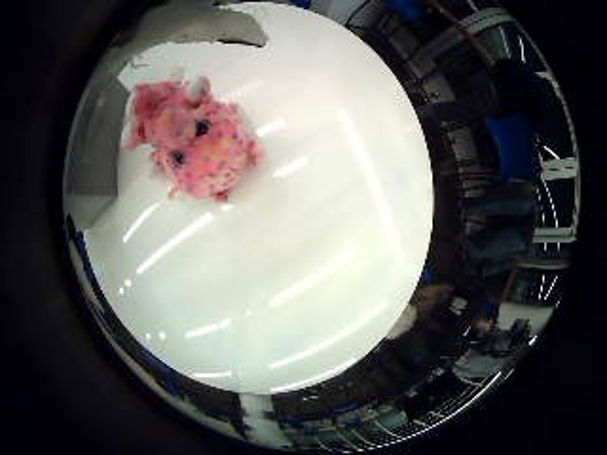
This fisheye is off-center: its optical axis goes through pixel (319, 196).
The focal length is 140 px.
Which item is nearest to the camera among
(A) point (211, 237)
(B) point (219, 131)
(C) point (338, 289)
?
(B) point (219, 131)

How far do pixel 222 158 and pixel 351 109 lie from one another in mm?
190

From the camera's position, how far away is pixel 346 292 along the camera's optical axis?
18.3 cm

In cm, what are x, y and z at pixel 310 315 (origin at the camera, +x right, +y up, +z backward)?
(-1.8, -17.7, -16.5)

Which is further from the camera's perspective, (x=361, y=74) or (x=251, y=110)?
(x=361, y=74)

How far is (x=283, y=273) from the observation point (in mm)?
159

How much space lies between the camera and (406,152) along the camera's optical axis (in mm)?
226

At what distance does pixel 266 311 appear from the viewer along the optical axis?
14.8 cm

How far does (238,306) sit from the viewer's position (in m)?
0.14

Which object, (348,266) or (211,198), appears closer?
(211,198)

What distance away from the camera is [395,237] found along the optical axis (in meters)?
0.21

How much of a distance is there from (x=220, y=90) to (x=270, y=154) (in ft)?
0.42

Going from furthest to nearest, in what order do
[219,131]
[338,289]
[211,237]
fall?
[338,289] → [211,237] → [219,131]

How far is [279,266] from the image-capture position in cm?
15.9

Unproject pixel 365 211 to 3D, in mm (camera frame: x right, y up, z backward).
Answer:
(61, -25, -195)

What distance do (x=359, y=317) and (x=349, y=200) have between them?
205mm

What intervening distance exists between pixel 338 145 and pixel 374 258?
0.578ft

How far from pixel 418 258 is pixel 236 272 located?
307mm

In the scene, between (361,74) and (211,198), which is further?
(361,74)

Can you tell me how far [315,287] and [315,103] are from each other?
0.835ft

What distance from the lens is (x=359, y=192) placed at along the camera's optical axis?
19.4 cm

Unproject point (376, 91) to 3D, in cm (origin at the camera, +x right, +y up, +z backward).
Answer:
(9.9, 18.6, -21.4)

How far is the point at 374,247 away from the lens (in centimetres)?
19.9
